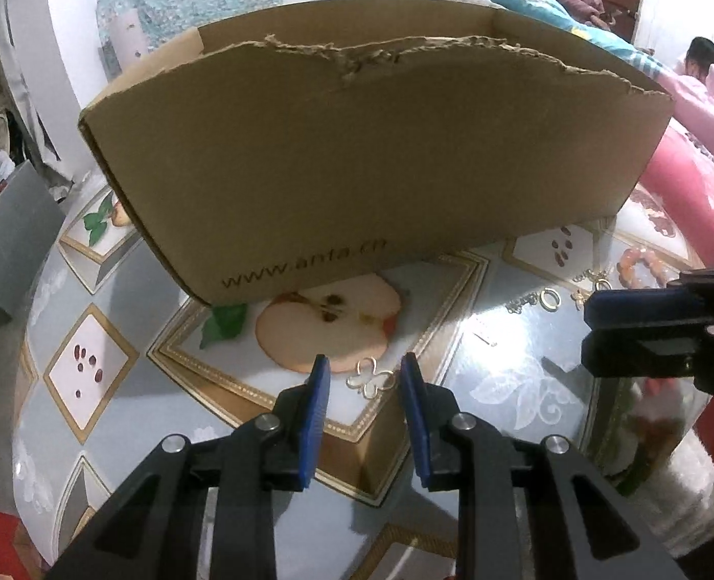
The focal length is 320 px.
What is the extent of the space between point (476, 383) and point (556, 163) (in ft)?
0.368

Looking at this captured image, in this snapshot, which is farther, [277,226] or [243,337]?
[243,337]

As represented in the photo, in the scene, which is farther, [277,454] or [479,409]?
[479,409]

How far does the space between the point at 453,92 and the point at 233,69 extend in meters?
0.067

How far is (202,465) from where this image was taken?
0.065 meters

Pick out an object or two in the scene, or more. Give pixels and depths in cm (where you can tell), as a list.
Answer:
- brown cardboard box (374, 167): 10.3 cm
- pink quilted bed (707, 213)
- table (88, 366)
- grey bin (1, 249)

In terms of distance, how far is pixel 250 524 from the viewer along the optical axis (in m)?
0.047

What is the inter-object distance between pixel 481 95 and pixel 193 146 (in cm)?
9.4

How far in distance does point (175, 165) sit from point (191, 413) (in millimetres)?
105

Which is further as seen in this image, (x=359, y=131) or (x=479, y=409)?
(x=479, y=409)

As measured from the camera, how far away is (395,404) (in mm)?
123

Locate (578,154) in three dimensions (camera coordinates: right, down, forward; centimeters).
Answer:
(11.1, -6.8, 11.8)

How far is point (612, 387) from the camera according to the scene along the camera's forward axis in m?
0.115

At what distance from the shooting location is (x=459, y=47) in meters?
0.068

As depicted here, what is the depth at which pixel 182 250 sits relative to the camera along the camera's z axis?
11.0 cm

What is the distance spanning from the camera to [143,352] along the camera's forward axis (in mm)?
137

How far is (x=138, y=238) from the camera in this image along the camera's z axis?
0.603 ft

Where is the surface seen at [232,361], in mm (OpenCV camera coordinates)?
(-58, 33, 136)
